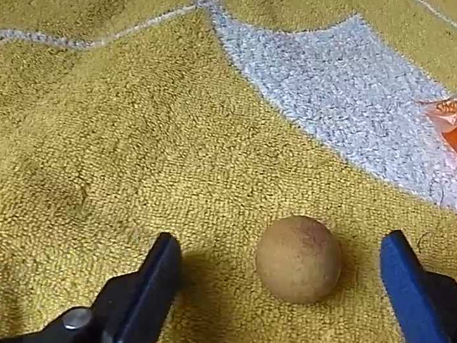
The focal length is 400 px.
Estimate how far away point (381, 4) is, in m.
0.252
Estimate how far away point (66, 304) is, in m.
0.107
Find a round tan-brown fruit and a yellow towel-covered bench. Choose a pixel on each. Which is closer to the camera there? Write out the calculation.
Round tan-brown fruit: pixel (298, 258), depth ≈ 11.2 cm
Yellow towel-covered bench: pixel (90, 110), depth ≈ 16.0 cm
Compare the depths: 11.2 < 16.0
Closer: round tan-brown fruit
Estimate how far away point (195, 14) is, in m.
0.210
